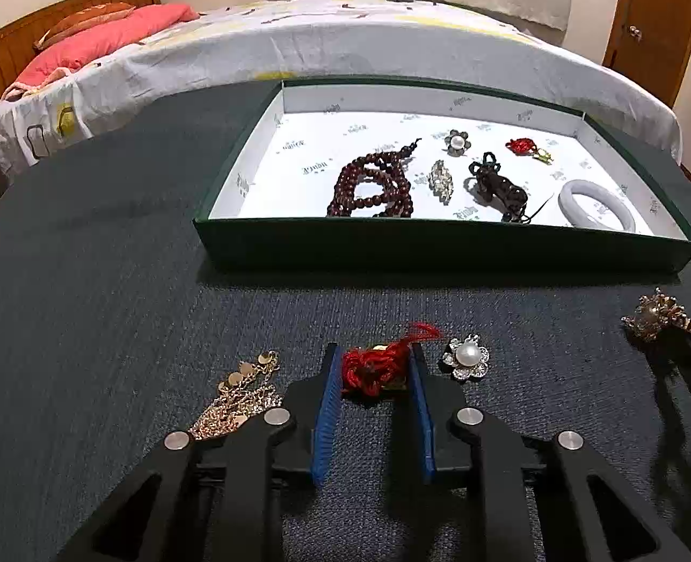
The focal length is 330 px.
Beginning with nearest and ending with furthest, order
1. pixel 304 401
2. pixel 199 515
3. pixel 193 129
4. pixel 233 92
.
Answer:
1. pixel 199 515
2. pixel 304 401
3. pixel 193 129
4. pixel 233 92

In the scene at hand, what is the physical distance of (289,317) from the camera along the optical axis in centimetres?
14.9

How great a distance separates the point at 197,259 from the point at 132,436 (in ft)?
0.330

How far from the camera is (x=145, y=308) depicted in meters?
0.151

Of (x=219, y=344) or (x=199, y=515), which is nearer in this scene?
(x=199, y=515)

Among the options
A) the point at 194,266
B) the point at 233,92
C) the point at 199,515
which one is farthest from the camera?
the point at 233,92

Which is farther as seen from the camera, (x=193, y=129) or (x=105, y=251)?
(x=193, y=129)

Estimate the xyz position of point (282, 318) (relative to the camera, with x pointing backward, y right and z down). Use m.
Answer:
(-0.148, -0.029, 0.017)

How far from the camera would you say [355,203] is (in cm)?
19.0

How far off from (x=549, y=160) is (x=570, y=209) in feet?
0.264

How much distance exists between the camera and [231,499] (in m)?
0.050

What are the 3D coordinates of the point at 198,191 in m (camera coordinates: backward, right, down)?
(-0.212, -0.105, -0.062)

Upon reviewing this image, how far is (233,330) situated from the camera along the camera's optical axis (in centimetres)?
14.4

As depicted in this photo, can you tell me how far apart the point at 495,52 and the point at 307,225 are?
1.609 feet

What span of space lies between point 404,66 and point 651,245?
440 millimetres

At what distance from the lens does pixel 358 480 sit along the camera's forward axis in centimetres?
10.4

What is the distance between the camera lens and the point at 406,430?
0.115 m

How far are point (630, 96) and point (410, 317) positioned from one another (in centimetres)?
64.9

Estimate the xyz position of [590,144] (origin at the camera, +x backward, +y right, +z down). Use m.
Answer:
(-0.256, 0.256, -0.145)

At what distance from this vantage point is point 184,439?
0.217ft

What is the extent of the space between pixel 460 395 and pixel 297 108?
0.294 m

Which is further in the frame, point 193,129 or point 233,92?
point 233,92

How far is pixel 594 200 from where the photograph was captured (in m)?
0.206
